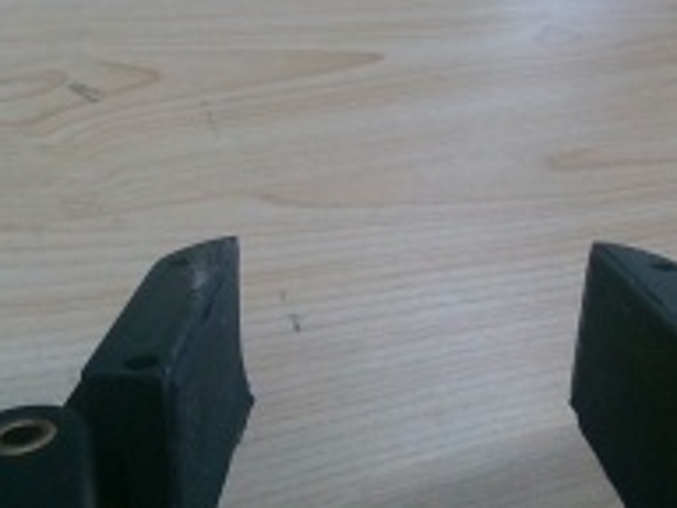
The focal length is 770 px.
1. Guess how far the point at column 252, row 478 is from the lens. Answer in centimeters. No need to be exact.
16 cm
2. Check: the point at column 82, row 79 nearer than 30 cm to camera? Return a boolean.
true
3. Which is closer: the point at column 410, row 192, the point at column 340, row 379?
the point at column 340, row 379
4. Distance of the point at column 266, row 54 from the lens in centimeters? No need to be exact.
24 cm
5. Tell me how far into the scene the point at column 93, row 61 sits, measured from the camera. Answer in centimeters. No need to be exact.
22 cm
